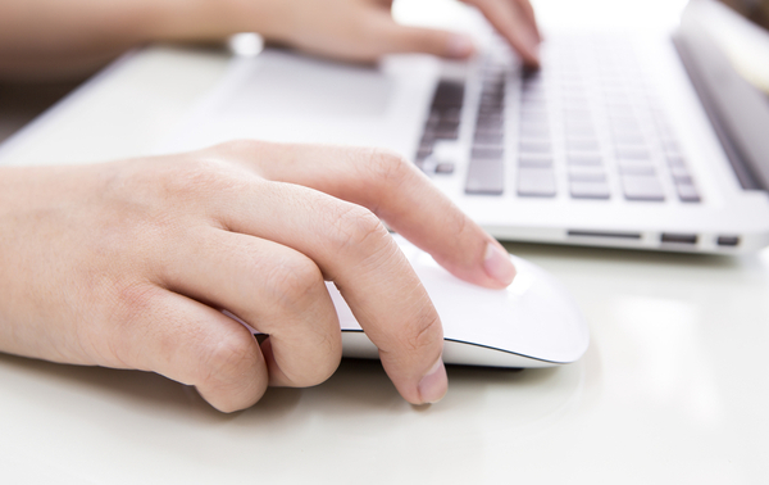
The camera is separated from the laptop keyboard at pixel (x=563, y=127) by 340 mm.
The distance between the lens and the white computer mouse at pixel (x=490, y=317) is 240 mm.
